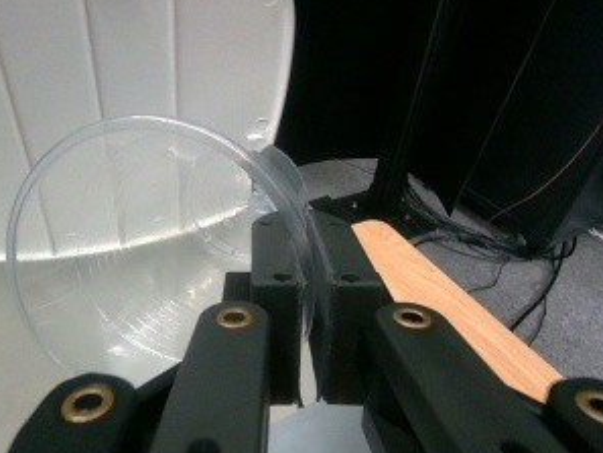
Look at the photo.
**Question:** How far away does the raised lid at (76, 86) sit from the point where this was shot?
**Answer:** 6.5 in

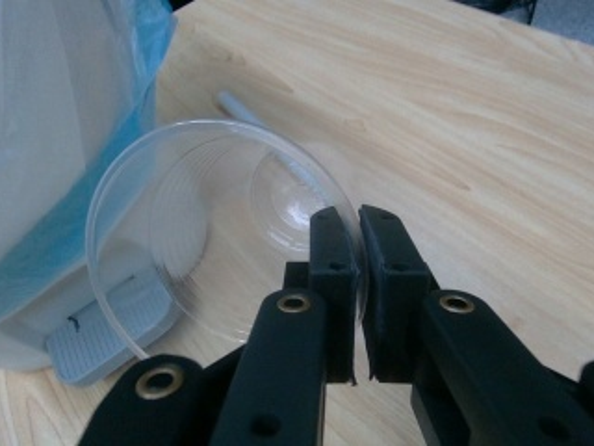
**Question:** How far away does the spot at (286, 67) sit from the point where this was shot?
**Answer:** 15.0 in

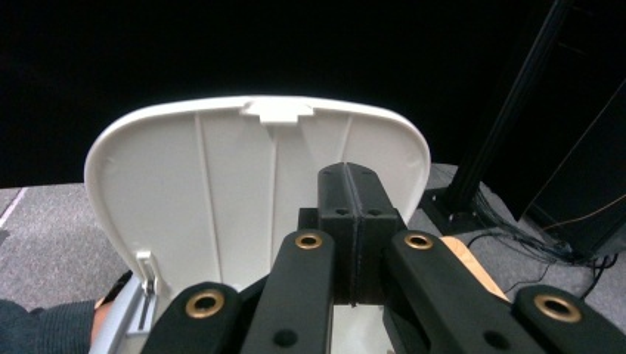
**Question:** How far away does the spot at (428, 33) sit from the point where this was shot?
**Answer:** 45.3 in

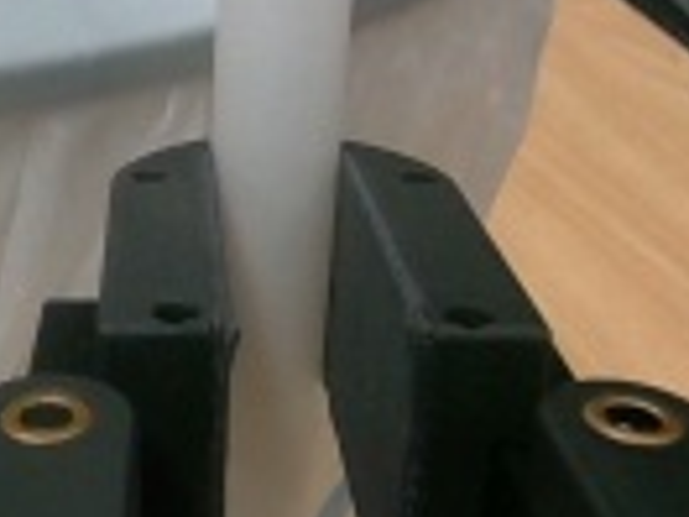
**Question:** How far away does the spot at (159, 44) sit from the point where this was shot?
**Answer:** 4.3 in

